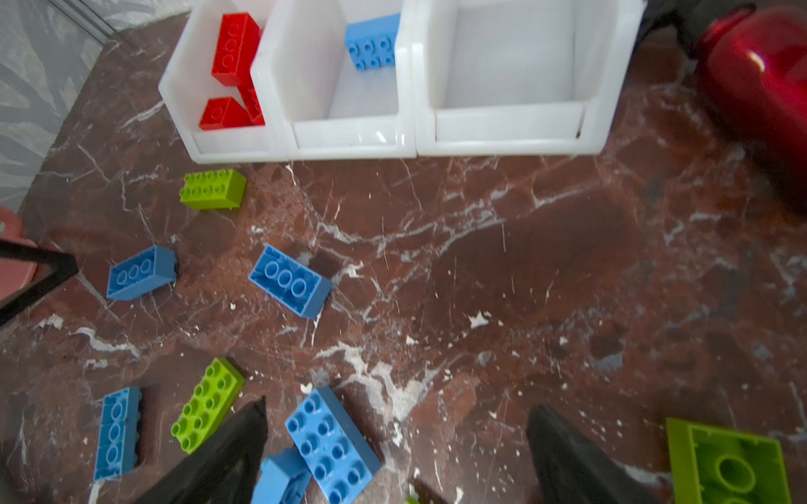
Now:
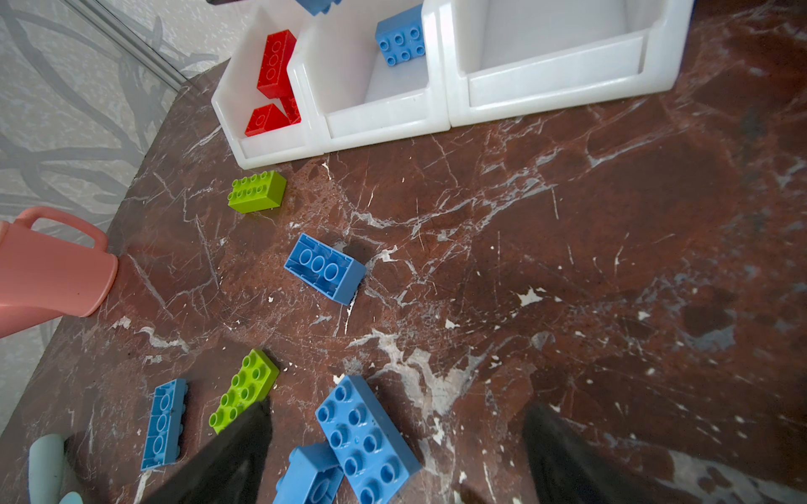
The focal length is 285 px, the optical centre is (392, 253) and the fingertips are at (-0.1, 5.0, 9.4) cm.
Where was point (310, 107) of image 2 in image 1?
[276, 113]
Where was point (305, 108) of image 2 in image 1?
[269, 113]
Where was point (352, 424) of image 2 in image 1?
[321, 434]
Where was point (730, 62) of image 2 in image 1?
[645, 130]
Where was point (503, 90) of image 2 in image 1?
[466, 131]
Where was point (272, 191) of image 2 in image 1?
[231, 192]
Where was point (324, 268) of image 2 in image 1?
[291, 283]
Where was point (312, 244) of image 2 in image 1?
[277, 256]
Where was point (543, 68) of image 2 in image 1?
[502, 119]
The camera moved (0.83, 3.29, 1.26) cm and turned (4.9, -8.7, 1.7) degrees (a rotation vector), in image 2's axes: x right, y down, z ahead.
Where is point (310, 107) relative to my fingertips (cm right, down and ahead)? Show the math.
Match in image 1: (276, 113)
Lens distortion: small
Without the rotation = (276, 113) rotated by (-4.9, 8.7, -1.7) degrees = (324, 150)
Shift in y = 150 - 107 = 43 px
Pixels from centre = 150 - 253 = -103 px
Depth = (focal length * move down - pixels from centre * move ahead) / shift = (285 * 3.29 - (-103) * 1.26) / 43 = (937.65 - (-129.78)) / 43 = 1067.43 / 43 = 24.8 cm
Right of the camera ~ -7.2 cm
Down from the camera ~ -12.0 cm
From the fingertips = (right, down, depth) - fingertips = (-7.2, -12.0, 24.8) - (-0.1, 5.0, 9.4) = (-7.1, -17.0, 15.4) cm
If I closed now, would that point be between the fingertips? no
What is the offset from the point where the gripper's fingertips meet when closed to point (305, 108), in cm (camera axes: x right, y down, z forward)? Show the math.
Match in image 1: (269, 113)
Lens distortion: small
Without the rotation = (269, 113) rotated by (-4.9, 8.7, -1.7) degrees = (318, 151)
Shift in y = 151 - 108 = 43 px
Pixels from centre = 151 - 253 = -102 px
Depth = (focal length * move down - pixels from centre * move ahead) / shift = (285 * 3.29 - (-102) * 1.26) / 43 = (937.65 - (-128.52)) / 43 = 1066.17 / 43 = 24.8 cm
Right of the camera ~ -7.6 cm
Down from the camera ~ -11.9 cm
From the fingertips = (right, down, depth) - fingertips = (-7.6, -11.9, 24.8) - (-0.1, 5.0, 9.4) = (-7.5, -16.9, 15.4) cm
If I closed now, would that point be between the fingertips? no
